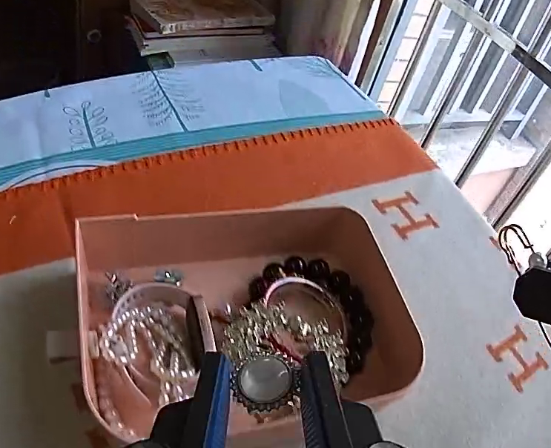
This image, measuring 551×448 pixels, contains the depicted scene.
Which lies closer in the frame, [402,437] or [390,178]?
[402,437]

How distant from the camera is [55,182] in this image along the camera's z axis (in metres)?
0.312

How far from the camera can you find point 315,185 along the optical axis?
36.9 cm

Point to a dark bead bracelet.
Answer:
(338, 280)

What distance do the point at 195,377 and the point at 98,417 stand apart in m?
0.059

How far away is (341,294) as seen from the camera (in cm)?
28.9

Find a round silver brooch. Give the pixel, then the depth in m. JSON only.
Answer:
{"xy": [264, 380], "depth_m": 0.124}

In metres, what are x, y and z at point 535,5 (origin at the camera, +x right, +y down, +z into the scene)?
(0.437, -0.372, 0.613)

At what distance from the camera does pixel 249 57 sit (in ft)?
2.840

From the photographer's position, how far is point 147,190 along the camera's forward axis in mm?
327

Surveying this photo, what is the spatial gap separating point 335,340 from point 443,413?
92mm

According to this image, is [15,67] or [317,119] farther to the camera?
[15,67]

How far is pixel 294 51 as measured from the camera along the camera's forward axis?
794mm

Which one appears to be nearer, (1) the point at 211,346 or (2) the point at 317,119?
(1) the point at 211,346

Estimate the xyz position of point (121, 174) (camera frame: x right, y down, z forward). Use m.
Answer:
(-0.116, -0.038, 0.332)

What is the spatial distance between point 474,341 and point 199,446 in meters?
0.276

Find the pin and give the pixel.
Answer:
[516, 231]

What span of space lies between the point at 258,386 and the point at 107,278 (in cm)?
16.7

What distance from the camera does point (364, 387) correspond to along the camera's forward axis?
9.91 inches

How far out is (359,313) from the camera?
0.918ft

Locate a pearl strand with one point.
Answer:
[149,336]

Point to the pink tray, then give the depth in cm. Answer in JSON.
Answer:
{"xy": [397, 321], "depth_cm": 25.6}
